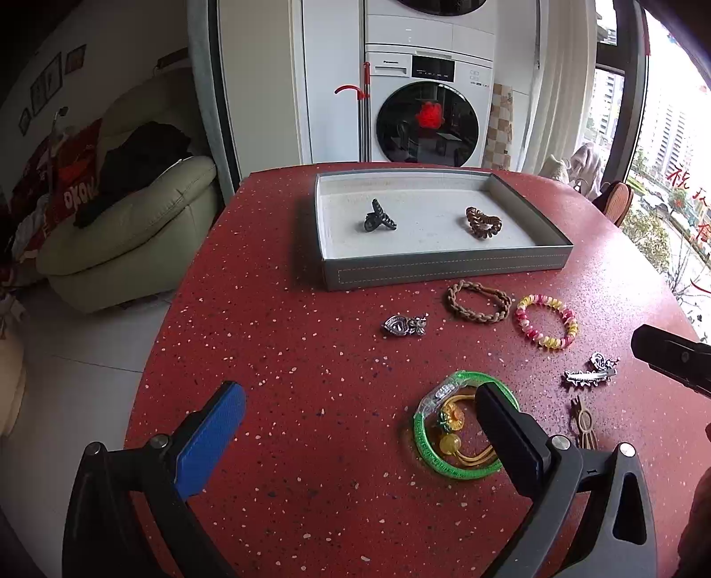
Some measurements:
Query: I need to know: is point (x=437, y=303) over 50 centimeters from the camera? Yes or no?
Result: no
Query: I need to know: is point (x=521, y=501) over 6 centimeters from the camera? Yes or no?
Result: yes
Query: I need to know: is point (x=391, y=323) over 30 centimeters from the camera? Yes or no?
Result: no
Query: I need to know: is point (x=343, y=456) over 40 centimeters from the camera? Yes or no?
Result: no
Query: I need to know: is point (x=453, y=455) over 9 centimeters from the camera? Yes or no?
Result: yes
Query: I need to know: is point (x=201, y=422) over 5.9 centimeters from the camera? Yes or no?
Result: yes
